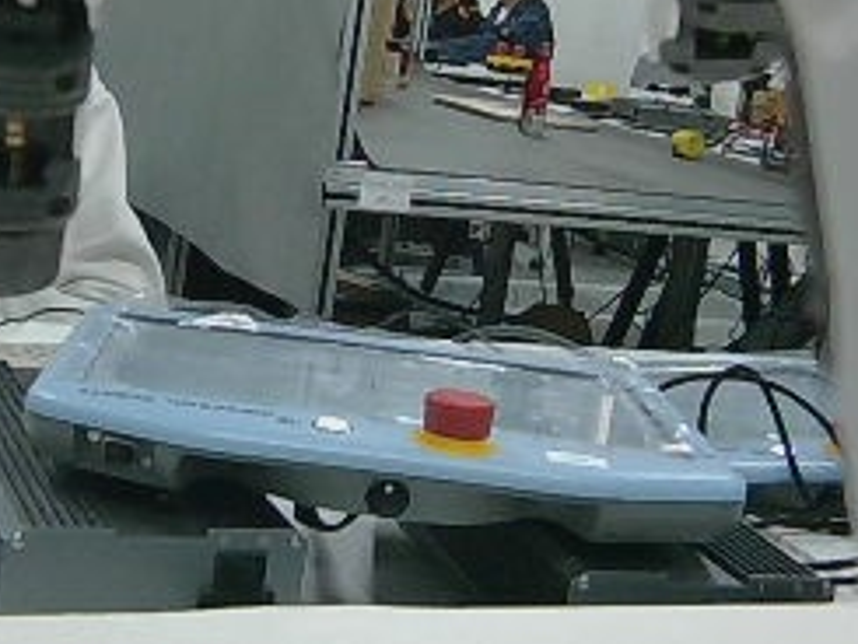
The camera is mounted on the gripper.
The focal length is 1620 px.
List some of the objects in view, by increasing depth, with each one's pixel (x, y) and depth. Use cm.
red button: [453, 414], 65.8 cm
blue control panel: [316, 414], 67.5 cm

